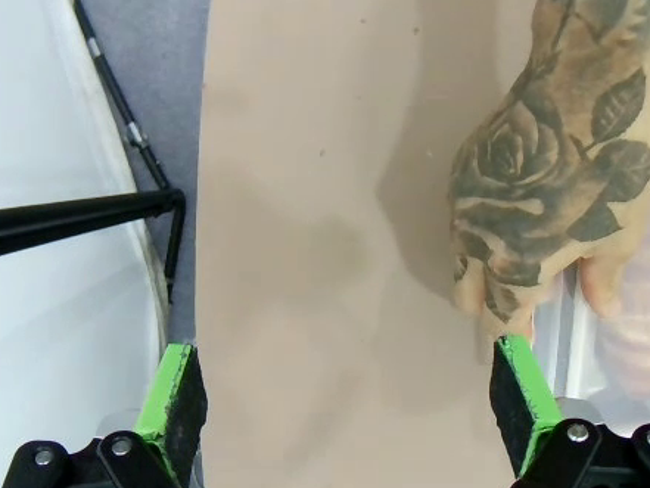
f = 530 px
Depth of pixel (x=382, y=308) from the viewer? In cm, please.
About 33.7 cm from the camera.
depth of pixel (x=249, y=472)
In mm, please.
Depth: 360 mm.
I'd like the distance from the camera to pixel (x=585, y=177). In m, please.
Close to 0.209 m.
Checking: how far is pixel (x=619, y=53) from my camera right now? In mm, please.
185 mm, roughly.
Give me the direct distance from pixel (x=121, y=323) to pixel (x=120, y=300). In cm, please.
4.6 cm or so.
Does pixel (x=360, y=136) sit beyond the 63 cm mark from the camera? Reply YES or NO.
NO
